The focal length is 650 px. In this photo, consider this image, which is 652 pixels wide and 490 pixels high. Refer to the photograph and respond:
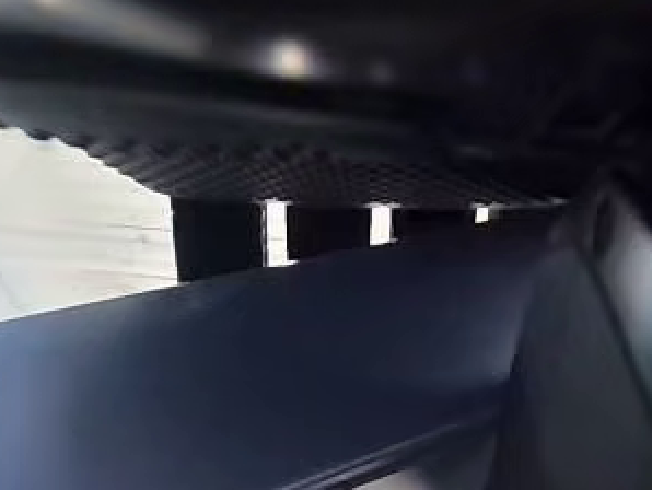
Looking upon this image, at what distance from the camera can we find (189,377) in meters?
0.085

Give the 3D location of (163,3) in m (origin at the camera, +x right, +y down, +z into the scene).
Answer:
(-0.012, -0.017, 0.053)

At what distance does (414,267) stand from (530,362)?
0.035 meters

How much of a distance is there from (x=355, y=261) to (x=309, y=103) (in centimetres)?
4.2

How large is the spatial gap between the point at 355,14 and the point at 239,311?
0.162 feet

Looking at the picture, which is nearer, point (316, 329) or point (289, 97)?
point (289, 97)

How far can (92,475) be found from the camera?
0.078m

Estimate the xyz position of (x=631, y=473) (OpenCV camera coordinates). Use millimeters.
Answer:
(24, 18, 47)

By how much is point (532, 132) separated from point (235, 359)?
0.049 m

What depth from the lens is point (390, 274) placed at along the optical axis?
0.094 m

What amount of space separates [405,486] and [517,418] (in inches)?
0.81

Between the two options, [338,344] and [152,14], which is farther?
[338,344]

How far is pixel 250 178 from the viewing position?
0.074 metres

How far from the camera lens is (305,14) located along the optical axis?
0.053 m

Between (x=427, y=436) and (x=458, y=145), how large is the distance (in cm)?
3.6

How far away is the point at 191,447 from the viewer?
78 millimetres

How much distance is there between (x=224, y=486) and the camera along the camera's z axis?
7.5cm

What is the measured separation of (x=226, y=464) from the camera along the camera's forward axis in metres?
0.076

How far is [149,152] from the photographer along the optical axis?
0.070 m

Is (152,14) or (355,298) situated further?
(355,298)

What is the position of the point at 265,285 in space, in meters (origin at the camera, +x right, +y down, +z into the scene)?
(-0.008, 0.006, 0.094)
